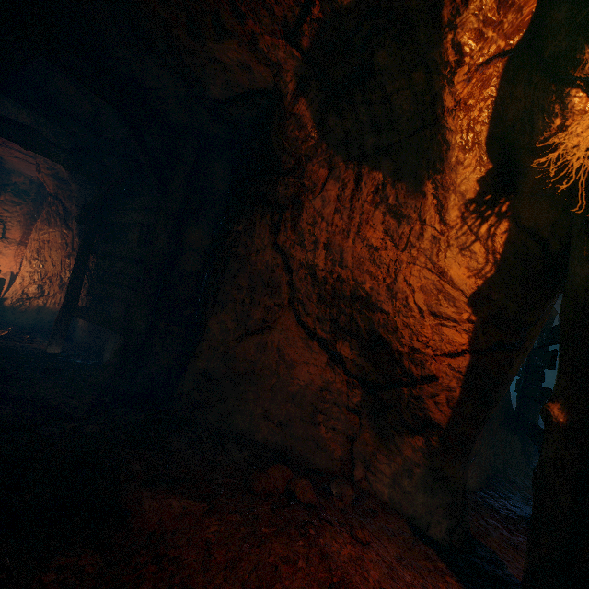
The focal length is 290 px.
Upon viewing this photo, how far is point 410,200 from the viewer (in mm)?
3213

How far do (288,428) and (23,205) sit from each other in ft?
38.3

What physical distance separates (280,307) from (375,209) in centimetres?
174

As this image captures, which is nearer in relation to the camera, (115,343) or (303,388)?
(303,388)

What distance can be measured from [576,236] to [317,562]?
9.68ft

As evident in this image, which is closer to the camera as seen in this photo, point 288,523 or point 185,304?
point 288,523

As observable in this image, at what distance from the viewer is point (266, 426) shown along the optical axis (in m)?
3.69

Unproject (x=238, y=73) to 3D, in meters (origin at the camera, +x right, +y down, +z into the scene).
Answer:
(-0.69, -2.76, 3.67)

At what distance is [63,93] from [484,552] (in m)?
8.29

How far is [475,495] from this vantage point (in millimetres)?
3859

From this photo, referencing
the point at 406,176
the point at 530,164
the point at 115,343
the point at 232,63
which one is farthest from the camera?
the point at 115,343

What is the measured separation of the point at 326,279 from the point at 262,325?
3.63ft

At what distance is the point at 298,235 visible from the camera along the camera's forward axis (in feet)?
12.9

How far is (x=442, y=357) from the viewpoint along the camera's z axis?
2.86 m

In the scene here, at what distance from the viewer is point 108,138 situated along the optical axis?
19.1ft

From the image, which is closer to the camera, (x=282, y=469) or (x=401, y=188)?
(x=282, y=469)

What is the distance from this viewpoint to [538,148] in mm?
2500

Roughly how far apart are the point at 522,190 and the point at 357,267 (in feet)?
5.44

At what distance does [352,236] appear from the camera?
3533 millimetres

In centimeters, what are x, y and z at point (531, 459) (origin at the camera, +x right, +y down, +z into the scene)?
(421, 293, 523)

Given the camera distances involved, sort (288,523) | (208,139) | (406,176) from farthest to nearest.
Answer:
(208,139)
(406,176)
(288,523)

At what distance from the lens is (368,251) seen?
3.38m

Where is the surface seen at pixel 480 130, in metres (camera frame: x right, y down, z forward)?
(1.74, -1.54, 2.76)
